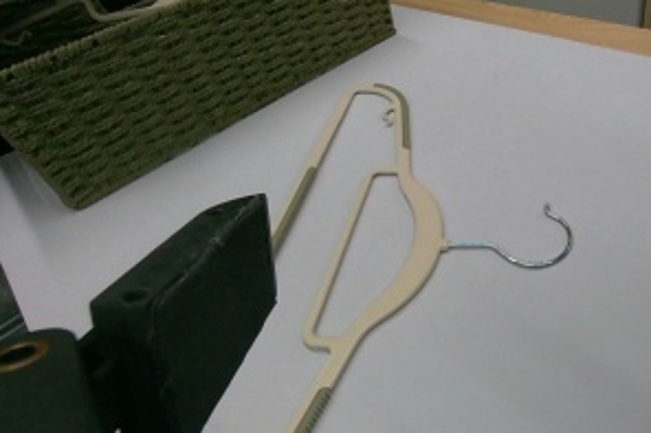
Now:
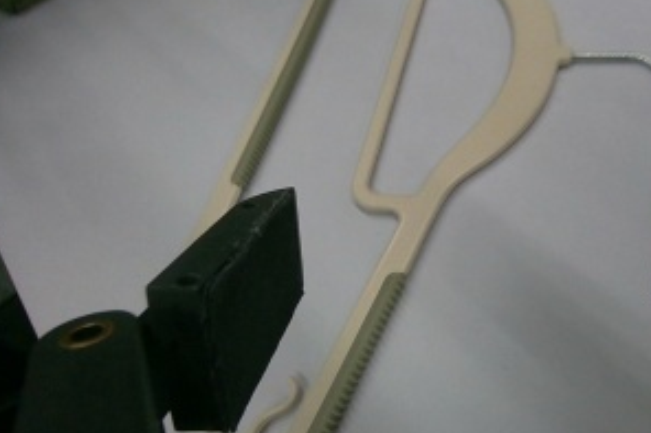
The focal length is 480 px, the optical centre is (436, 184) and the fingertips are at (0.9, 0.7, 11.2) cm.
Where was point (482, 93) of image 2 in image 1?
[392, 269]
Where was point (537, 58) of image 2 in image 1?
[428, 245]
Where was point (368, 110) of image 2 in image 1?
[318, 281]
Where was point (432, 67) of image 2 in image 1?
[362, 251]
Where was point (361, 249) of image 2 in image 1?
[303, 374]
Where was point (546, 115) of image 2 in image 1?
[430, 283]
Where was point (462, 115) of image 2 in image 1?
[378, 284]
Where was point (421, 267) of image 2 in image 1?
[342, 386]
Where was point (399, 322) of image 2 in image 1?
[325, 419]
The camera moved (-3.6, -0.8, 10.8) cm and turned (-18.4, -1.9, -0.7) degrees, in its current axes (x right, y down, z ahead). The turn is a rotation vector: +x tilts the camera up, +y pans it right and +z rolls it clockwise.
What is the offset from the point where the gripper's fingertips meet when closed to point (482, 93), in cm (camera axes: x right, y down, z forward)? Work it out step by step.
Same point in image 1: (392, 269)
Lens distortion: small
Without the rotation = (392, 269) rotated by (18.4, 1.9, 0.7) degrees = (408, 113)
Shift in x = 408 − 482 = -74 px
Pixels from centre = 408 − 436 = -28 px
Depth = (focal length × move right − pixels from centre × move ahead) / shift = (480 × (-3.6) − (-28) × 10.8) / (-74) = (-1728 − (-302.4)) / (-74) = -1425.6 / (-74) = 19.3 cm
Right of the camera = (x − centre x) × depth / focal length = (482 − 436) × 19.3 / 480 = 1.8 cm
Down from the camera = (y − centre y) × depth / focal length = (93 − 184) × 19.3 / 480 = -3.7 cm
From the fingertips = (right, down, depth) − fingertips = (1.8, -3.7, 19.3) − (0.9, 0.7, 11.2) = (0.9, -4.4, 8.1) cm
Between the fingers? no
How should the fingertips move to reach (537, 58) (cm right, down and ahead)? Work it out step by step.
Same point in image 1: (428, 245)
Lens distortion: small
Without the rotation = (428, 245) rotated by (18.4, 1.9, 0.7) degrees = (444, 89)
Shift in x = 444 − 537 = -93 px
Pixels from centre = 444 − 436 = 8 px
Depth = (focal length × move right − pixels from centre × move ahead) / shift = (480 × (-3.6) − 8 × 10.8) / (-93) = (-1728 − 86.4) / (-93) = -1814.4 / (-93) = 19.5 cm
Right of the camera = (x − centre x) × depth / focal length = (537 − 436) × 19.5 / 480 = 4.1 cm
Down from the camera = (y − centre y) × depth / focal length = (58 − 184) × 19.5 / 480 = -5.1 cm
From the fingertips = (right, down, depth) − fingertips = (4.1, -5.1, 19.5) − (0.9, 0.7, 11.2) = (3.2, -5.8, 8.3) cm
Between the fingers? no
